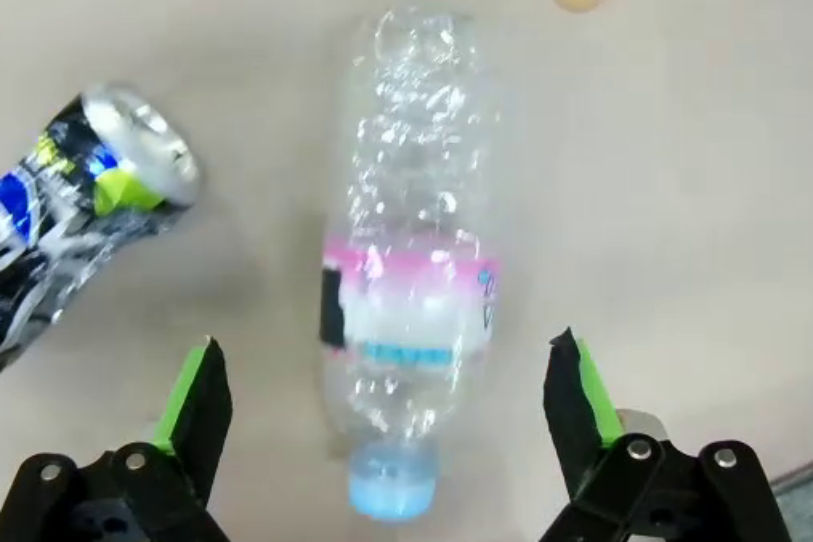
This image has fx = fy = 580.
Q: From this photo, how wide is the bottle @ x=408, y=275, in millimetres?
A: 53 millimetres
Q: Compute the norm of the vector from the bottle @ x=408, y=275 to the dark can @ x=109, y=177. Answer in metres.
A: 0.092 metres
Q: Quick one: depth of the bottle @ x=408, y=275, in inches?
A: 6.6 inches
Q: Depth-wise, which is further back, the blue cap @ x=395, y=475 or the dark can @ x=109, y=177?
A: the blue cap
